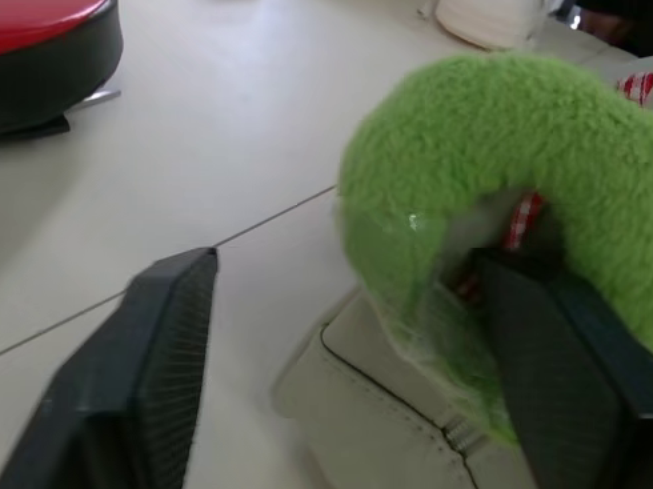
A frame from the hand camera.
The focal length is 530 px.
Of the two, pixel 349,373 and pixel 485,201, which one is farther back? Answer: pixel 349,373
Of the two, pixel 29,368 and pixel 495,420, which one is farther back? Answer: pixel 29,368
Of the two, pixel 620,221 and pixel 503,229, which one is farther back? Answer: pixel 503,229
